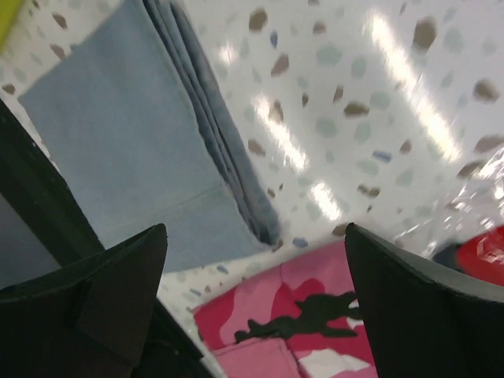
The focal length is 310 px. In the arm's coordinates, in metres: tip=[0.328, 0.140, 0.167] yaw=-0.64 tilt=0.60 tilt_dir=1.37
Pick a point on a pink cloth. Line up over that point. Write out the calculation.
Pink cloth: pixel (303, 316)
Going straight down, the gripper lands at: (302, 159)
Error right in the image ≈ 0.014 m
Error up in the image ≈ -0.143 m
Image right, in the arm's axes = (cos(yaw), sin(yaw)) = (cos(-0.64), sin(-0.64)) = (0.802, -0.597)
Image up, in the arm's axes = (-sin(yaw), cos(yaw)) = (0.597, 0.802)
Move = error right · image right + error up · image up = 0.014 · (0.802, -0.597) + (-0.143) · (0.597, 0.802) = (-0.074, -0.123) m
Target = tip + move = (0.328, 0.140) + (-0.074, -0.123) = (0.254, 0.017) m
Distance to move = √((-0.074)² + (-0.123)²) = 0.144 m
Lined up before moving (within 0.02 m)? 0.144 ≥ 0.02, so no
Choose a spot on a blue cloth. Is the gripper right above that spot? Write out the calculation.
Blue cloth: pixel (142, 165)
Going straight down, the gripper lands at: (302, 159)
Error right in the image ≈ -0.160 m
Error up in the image ≈ -0.012 m
Image right, in the arm's axes = (cos(yaw), sin(yaw)) = (cos(-0.64), sin(-0.64)) = (0.802, -0.597)
Image up, in the arm's axes = (-sin(yaw), cos(yaw)) = (0.597, 0.802)
Move = error right · image right + error up · image up = -0.160 · (0.802, -0.597) + (-0.012) · (0.597, 0.802) = (-0.135, 0.086) m
Target = tip + move = (0.328, 0.140) + (-0.135, 0.086) = (0.193, 0.226) m
Distance to move = √((-0.135)² + 0.086²) = 0.160 m
Lined up (within 0.02 m)? 0.160 ≥ 0.02, so no
